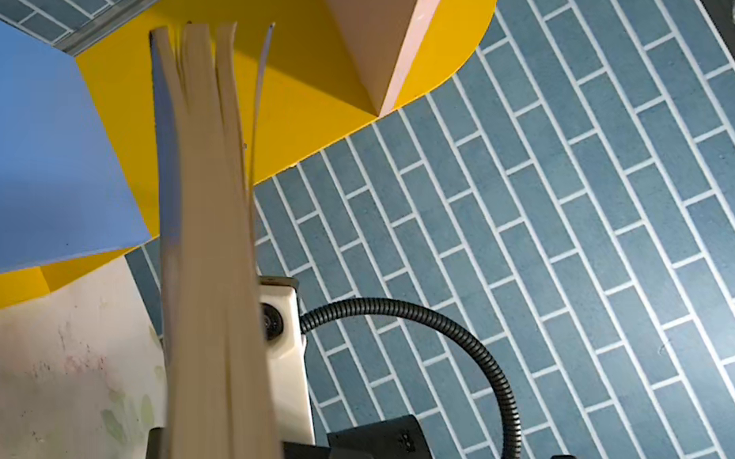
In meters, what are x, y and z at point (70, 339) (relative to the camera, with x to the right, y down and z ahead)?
(-0.331, 0.118, 0.536)

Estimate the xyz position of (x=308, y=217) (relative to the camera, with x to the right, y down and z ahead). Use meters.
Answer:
(-0.097, -0.015, 0.817)

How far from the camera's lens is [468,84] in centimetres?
81.1

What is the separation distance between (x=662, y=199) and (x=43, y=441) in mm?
787

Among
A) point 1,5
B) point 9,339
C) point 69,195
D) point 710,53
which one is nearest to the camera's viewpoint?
point 69,195

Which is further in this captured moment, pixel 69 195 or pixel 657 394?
pixel 657 394

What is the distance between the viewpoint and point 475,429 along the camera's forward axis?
0.832 metres

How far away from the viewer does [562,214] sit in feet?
2.686

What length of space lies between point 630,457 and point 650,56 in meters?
0.486

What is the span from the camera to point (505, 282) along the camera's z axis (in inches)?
32.41

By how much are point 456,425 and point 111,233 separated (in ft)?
1.913

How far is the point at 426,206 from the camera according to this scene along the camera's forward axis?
0.818m

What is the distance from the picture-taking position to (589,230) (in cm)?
82.0

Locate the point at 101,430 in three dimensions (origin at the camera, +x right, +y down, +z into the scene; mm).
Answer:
(-290, 208, 533)

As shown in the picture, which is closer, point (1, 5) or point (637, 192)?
point (1, 5)

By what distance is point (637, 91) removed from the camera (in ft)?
2.666

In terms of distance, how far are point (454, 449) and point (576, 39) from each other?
54.8 cm

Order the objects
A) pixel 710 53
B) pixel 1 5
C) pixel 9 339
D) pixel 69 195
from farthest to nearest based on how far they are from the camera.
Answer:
1. pixel 710 53
2. pixel 1 5
3. pixel 9 339
4. pixel 69 195

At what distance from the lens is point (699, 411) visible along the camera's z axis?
2.735ft

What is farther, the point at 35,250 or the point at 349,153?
the point at 349,153

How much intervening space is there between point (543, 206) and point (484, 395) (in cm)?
25.6

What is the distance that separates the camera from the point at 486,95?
812 mm

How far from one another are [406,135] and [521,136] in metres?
0.149
